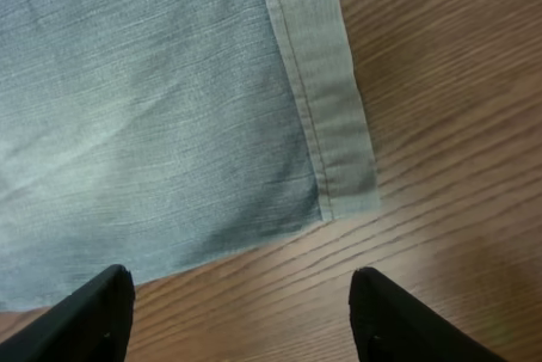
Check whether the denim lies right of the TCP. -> no
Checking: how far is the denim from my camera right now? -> Looking through the camera, the denim is about 23.9 cm away.
